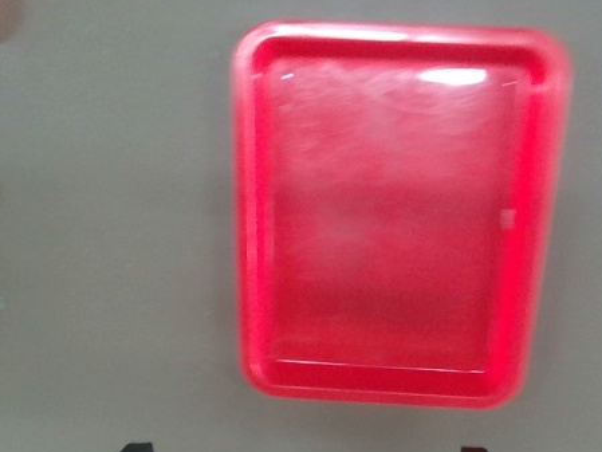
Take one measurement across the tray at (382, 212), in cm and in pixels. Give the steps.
Physical size ≈ 33.1 cm
Edges: (391, 403), (402, 26)
Size in the image = √((402 - 391)² + (403 - 26)²) = 377 px
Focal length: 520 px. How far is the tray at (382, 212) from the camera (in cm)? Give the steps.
Depth = focal length · physical size / size in the image = 520 · 33.1 / 377 = 45.7 cm
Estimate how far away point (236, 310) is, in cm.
51.0
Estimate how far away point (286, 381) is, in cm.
50.1
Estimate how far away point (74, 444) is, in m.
0.568
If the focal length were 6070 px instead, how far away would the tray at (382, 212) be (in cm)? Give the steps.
Depth = focal length · physical size / size in the image = 6070 · 33.1 / 377 = 532.9 cm
